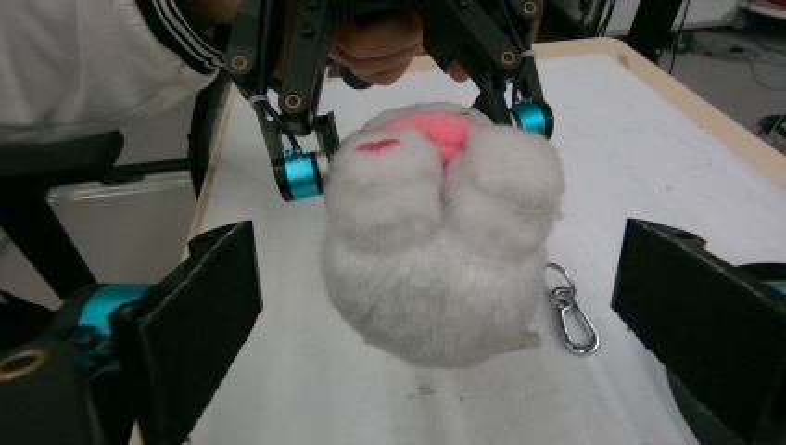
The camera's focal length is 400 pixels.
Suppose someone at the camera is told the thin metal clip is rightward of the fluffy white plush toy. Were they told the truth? yes
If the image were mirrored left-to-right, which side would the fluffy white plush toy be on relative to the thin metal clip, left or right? right
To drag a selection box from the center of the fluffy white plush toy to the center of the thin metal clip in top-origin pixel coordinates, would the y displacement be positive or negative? positive
